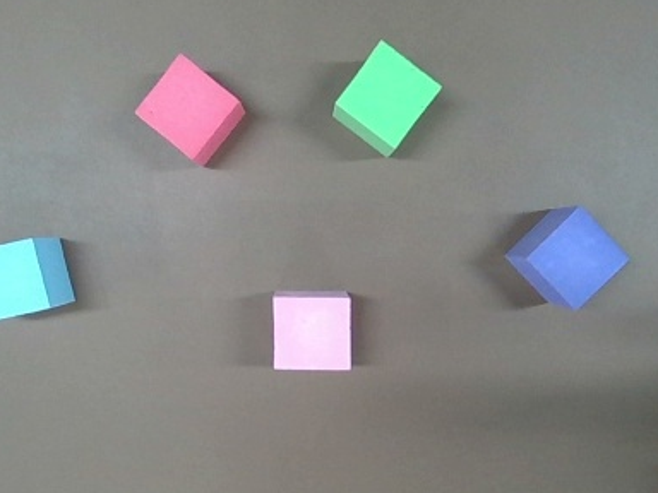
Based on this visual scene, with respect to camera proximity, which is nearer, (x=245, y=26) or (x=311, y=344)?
(x=311, y=344)

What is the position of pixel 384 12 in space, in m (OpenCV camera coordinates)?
(0.047, -0.199, 0.592)

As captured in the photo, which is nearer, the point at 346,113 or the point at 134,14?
the point at 346,113

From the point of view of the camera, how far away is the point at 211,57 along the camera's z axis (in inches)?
23.12

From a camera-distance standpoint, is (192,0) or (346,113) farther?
(192,0)

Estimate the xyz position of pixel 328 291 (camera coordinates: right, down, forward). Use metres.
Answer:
(-0.001, 0.040, 0.580)

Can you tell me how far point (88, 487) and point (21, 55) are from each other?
0.392 meters

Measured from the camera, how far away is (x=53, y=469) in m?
0.590

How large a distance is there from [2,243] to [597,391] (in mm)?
554

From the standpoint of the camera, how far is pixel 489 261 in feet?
1.967

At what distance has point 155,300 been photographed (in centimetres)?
59.0

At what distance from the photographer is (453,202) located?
1.961ft

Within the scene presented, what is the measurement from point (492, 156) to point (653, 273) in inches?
7.08

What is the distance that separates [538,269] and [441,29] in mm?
223

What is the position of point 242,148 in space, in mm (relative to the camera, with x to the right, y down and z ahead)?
(-76, -85, 590)

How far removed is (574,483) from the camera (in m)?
0.607

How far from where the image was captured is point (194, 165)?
23.19 inches

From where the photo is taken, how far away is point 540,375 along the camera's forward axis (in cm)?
60.3

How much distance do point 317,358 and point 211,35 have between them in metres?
0.292

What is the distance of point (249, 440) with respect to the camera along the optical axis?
0.596m
